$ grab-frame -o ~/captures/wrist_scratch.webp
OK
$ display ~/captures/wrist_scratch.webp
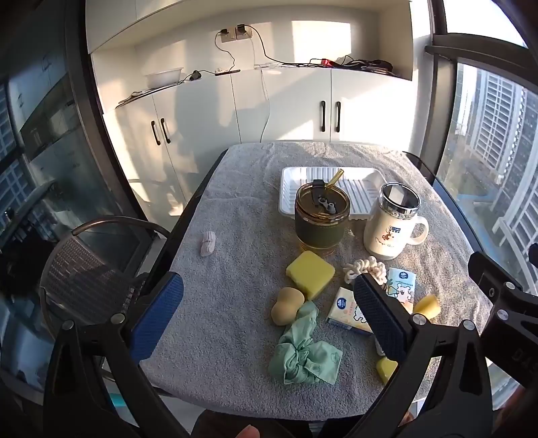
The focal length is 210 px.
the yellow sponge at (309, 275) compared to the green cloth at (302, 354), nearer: green cloth
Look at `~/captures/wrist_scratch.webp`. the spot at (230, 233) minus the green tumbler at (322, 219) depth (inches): 5.4
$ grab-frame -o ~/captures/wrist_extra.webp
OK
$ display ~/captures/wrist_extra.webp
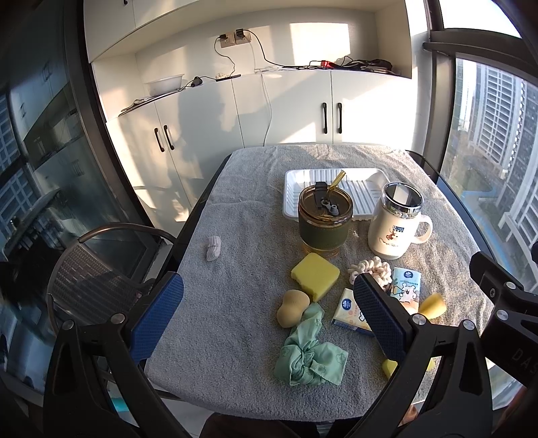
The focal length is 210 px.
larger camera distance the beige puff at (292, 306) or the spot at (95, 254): spot at (95, 254)
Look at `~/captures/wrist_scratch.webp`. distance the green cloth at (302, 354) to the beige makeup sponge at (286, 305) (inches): 3.0
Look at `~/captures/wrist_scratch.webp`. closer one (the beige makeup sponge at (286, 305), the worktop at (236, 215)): beige makeup sponge
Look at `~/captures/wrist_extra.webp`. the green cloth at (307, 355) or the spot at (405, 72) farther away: spot at (405, 72)
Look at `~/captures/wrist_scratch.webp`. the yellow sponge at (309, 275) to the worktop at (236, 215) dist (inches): 9.0
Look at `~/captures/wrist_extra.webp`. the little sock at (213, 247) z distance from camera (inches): 15.3
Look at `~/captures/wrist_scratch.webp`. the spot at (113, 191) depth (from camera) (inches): 39.8
